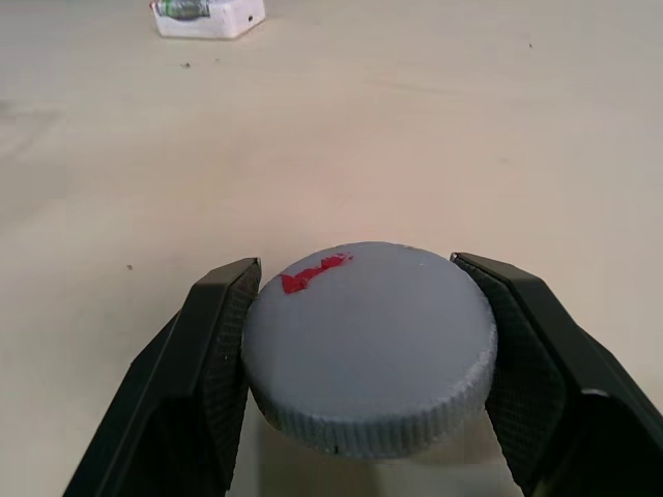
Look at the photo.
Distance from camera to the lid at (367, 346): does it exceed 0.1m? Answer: nope
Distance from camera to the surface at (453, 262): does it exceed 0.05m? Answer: yep
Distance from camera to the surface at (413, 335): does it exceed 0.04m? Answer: yep
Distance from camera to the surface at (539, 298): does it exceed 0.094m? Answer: nope
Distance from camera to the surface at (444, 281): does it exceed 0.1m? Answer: nope
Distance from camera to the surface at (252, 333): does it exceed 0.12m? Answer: nope
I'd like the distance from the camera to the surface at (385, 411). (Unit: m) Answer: about 0.061m
